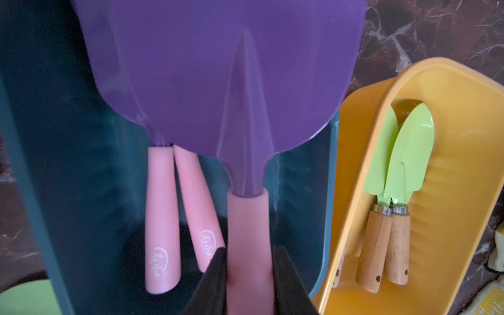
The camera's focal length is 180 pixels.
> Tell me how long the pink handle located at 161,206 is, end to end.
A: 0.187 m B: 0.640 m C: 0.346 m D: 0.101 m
D
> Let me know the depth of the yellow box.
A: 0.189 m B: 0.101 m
A
